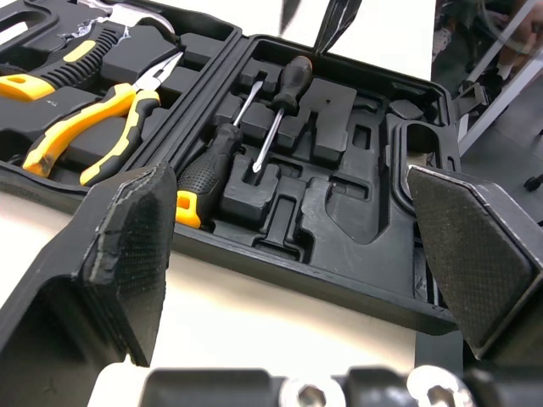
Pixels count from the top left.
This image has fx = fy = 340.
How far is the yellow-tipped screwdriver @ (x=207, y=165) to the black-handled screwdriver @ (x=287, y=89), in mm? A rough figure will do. 104
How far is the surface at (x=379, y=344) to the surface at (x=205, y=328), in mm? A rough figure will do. 92
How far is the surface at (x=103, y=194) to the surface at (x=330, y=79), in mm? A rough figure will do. 292
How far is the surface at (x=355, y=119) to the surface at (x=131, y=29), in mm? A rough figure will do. 206
